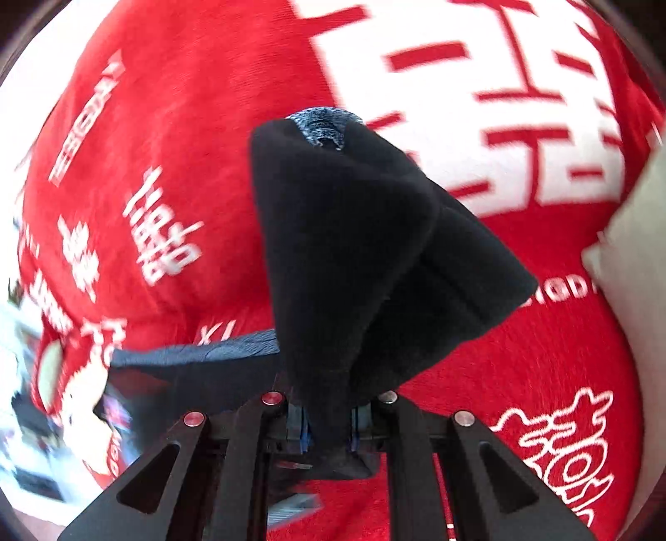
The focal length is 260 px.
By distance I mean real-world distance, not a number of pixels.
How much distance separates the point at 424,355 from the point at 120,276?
50.4 cm

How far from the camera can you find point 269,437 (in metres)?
0.068

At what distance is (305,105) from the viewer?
183 millimetres

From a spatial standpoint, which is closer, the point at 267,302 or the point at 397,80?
the point at 397,80

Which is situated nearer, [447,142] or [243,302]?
[447,142]

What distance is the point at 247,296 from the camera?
1.168ft

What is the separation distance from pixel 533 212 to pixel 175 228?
1.377 feet

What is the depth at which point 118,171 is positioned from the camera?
24.5 centimetres

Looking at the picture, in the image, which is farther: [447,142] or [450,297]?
[447,142]

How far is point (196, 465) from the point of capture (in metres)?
0.052

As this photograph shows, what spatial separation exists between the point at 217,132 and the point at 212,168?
39 mm

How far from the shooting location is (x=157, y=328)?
1.545 feet

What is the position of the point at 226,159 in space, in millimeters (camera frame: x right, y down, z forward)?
(-100, -126, 221)

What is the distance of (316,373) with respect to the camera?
65 mm

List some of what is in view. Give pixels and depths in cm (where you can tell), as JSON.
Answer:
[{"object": "red blanket", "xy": [175, 145], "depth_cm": 21.7}, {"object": "waistband", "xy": [325, 124]}, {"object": "cream pillow", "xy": [637, 249]}]

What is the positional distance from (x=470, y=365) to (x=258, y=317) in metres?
0.286

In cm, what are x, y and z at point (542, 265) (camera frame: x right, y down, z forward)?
(26.5, -2.5, 23.4)

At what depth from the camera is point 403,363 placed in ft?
0.241
